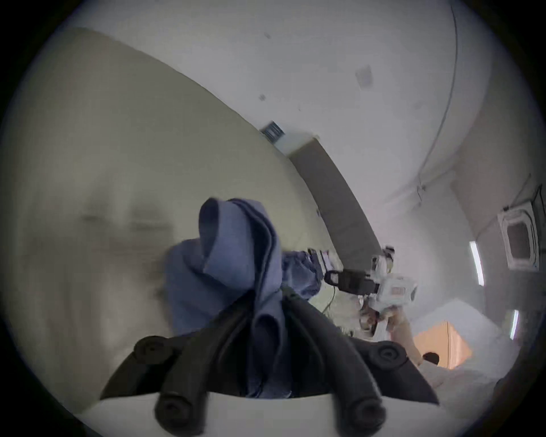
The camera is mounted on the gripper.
- does the camera sit more than 0.49 metres from pixel (x=274, y=168)
Reply YES or NO.
- YES
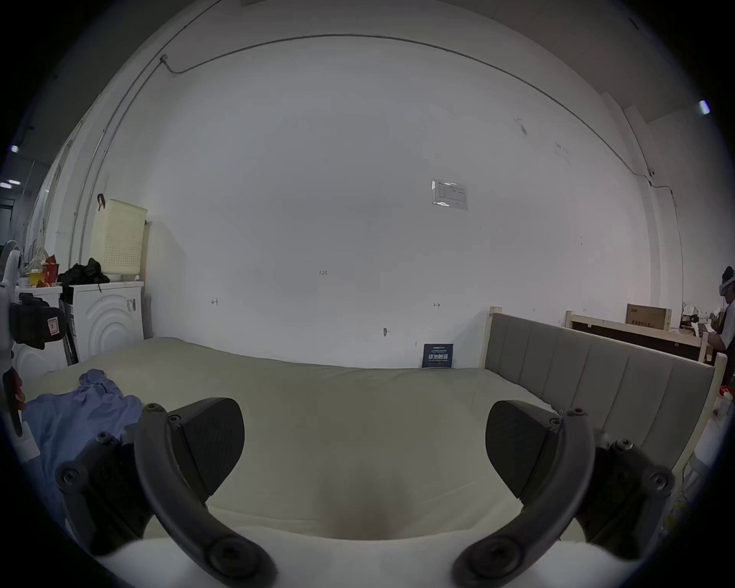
- does the camera sit more than 0.5 metres from pixel (x=235, y=309)
Reply YES or NO.
- YES
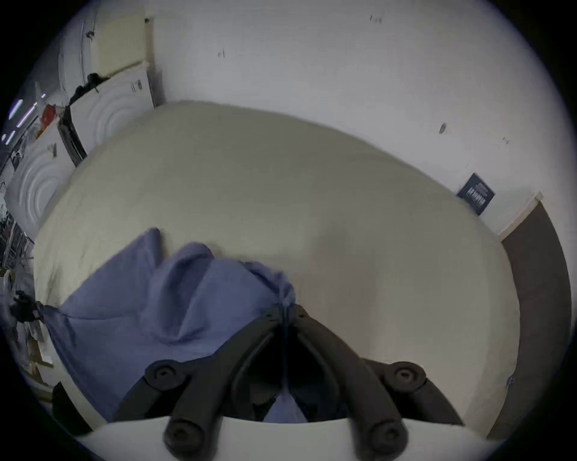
- does the camera sit more than 0.12 metres from pixel (x=282, y=237)
Reply YES or NO.
- YES
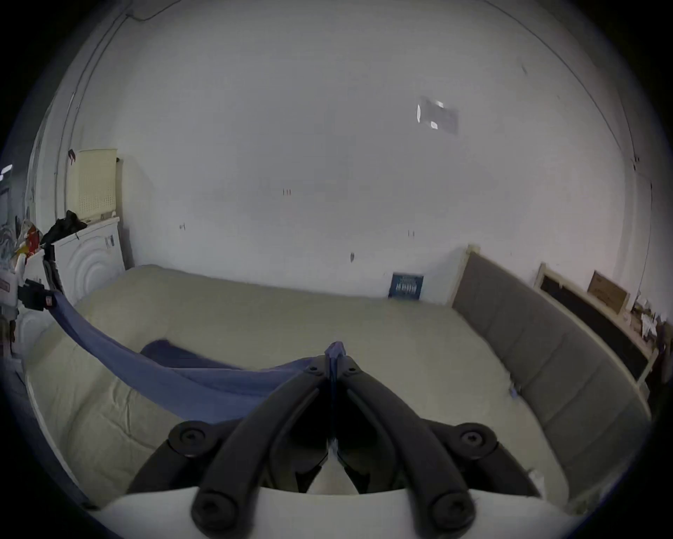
- does the camera sit more than 2.2 metres from pixel (x=451, y=305)
Reply YES or NO.
- NO
